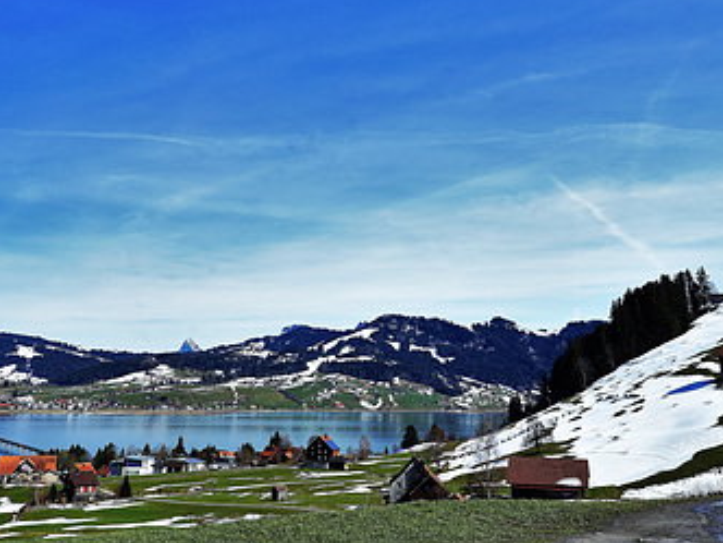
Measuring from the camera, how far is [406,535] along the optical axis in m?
25.3

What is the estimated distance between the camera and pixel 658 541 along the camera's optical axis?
26.1 m

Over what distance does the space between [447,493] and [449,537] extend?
102 feet

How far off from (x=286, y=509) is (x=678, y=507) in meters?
44.5

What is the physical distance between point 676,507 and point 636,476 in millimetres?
32808

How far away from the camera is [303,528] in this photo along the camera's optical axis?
26440mm

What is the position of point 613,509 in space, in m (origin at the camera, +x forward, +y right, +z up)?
(36.33, 12.96, -12.65)

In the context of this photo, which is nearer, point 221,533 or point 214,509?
point 221,533

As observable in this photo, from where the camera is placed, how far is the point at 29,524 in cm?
6962

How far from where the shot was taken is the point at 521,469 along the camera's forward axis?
2276 inches

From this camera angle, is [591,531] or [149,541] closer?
[149,541]

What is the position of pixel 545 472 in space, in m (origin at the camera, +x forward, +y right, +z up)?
(57.42, 15.09, -17.12)

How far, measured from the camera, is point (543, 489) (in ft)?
186

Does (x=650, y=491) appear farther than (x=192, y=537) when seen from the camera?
Yes

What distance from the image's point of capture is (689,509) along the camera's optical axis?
36195 millimetres

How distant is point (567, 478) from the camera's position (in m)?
56.8

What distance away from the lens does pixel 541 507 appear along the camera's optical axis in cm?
3538

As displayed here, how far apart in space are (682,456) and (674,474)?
6.69 metres

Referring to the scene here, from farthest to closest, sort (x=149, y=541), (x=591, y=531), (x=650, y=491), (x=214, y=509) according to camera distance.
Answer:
1. (x=214, y=509)
2. (x=650, y=491)
3. (x=591, y=531)
4. (x=149, y=541)

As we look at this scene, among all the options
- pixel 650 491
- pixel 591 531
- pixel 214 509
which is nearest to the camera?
pixel 591 531

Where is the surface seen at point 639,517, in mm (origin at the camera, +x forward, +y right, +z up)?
(33228, 13042, -11933)

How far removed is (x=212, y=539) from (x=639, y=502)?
90.0 feet

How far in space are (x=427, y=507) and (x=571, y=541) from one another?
8891 mm
